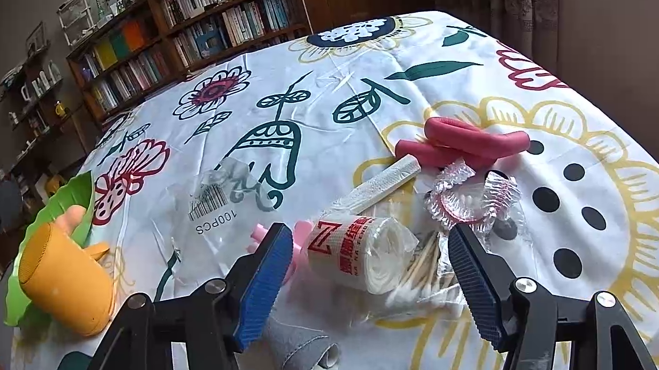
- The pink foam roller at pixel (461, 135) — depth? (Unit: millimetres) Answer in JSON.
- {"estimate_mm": 193}
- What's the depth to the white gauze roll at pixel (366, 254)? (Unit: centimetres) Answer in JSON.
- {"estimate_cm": 12.2}
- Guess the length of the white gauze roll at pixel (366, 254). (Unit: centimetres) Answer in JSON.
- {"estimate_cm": 5.1}
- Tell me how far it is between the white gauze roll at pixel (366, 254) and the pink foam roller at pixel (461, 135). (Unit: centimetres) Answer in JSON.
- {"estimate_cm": 11.0}
